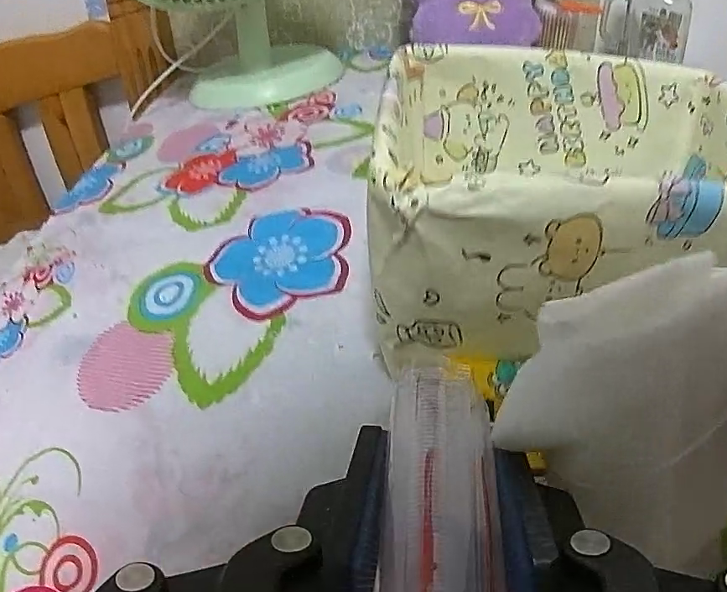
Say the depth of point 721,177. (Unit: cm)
The distance between the lens and point 721,177 is 22.8 cm.
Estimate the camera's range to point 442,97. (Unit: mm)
Point 442,97 lies at roughly 267 mm from the camera.
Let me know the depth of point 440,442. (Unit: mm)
From where the picture was taken, point 440,442 is about 99 mm away.
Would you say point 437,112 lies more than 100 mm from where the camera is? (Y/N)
Y
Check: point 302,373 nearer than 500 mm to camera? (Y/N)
Y
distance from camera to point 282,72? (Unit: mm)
The camera is separated from point 282,72 by 488 mm.
